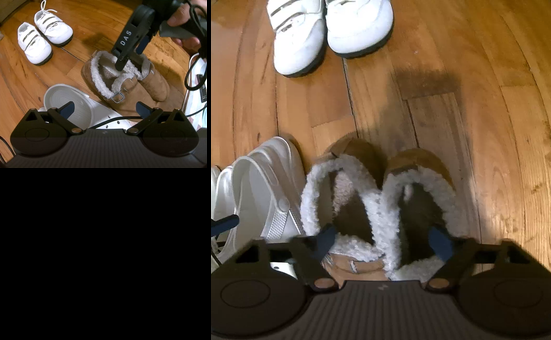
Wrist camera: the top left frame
<question>Camera distance of the wood floor located at (x=106, y=19), in inches? Roughly is fine. Return JSON.</question>
<answer>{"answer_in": 14}</answer>
<question>In this image, is the spot at pixel (x=137, y=131) over 1.8 in away from the camera? Return JSON.</question>
<answer>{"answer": true}</answer>
<question>farther from camera: the spot at pixel (x=28, y=113) or the spot at pixel (x=170, y=143)? Return JSON.</question>
<answer>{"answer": "spot at pixel (x=28, y=113)"}</answer>
<question>The spot at pixel (x=61, y=158) and the spot at pixel (x=56, y=65): which one is nearer to the camera? Return JSON.</question>
<answer>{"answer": "spot at pixel (x=61, y=158)"}</answer>
<question>does the spot at pixel (x=168, y=74) sit further than 6 in away from the lens
Return JSON.</question>
<answer>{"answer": true}</answer>
<question>Does the spot at pixel (x=86, y=23) sit beyond the 20 in mark from the camera? Return JSON.</question>
<answer>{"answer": false}</answer>
<question>Give an estimate of the distance between the spot at pixel (x=170, y=143) and the wood floor located at (x=106, y=19). Give it in inches. Roughly is fine. Return JSON.</question>
<answer>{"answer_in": 18}</answer>
